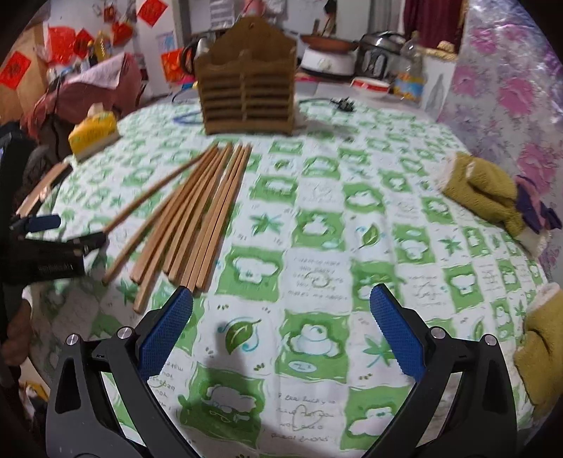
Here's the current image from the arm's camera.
In this photo, does the spot at column 189, row 149 lie less than 0.1 meters from the point the shot was taken from? (Y/N)
Answer:
N
Checking: how far is the spot at column 467, row 192 from my camera right now?
Answer:
0.198 meters
What's the distance from my viewpoint to the spot at column 367, row 241?
Answer:
0.170 meters
Please estimate how far the spot at column 392, row 277 lies from the spot at column 347, row 379.
Answer:
0.083 meters
Find the real distance, not the image one, between the spot at column 467, row 192 and the spot at column 460, row 250.
Answer:
0.095 meters
How long would a straight line from the spot at column 202, row 99 to the spot at column 189, row 149 be?
Answer:
0.081 meters
